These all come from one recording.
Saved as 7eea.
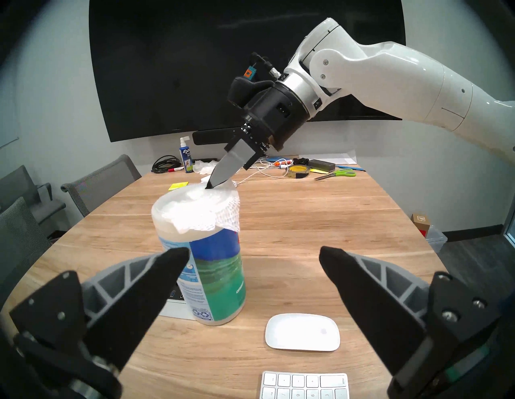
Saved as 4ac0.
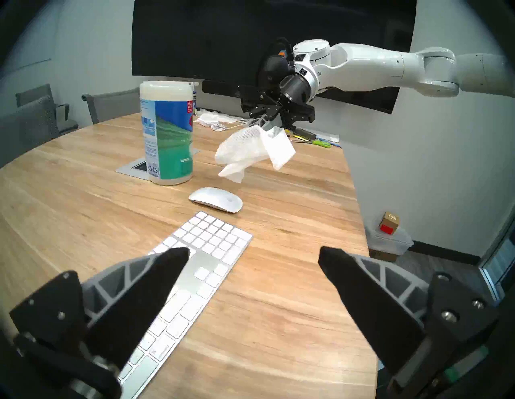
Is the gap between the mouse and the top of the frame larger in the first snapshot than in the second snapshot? yes
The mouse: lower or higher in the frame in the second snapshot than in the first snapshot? higher
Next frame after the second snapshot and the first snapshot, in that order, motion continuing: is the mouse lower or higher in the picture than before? lower
